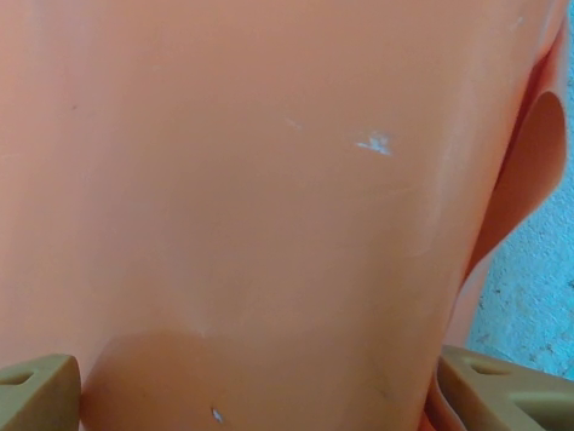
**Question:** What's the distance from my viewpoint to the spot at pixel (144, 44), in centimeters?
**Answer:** Close to 8.9 cm.

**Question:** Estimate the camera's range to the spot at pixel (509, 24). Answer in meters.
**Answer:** Close to 0.066 m.

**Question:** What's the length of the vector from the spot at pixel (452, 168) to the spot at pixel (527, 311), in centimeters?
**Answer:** Roughly 7.3 cm.

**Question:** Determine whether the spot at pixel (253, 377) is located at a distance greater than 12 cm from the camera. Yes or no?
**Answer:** no

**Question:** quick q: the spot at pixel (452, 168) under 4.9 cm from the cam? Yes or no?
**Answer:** no

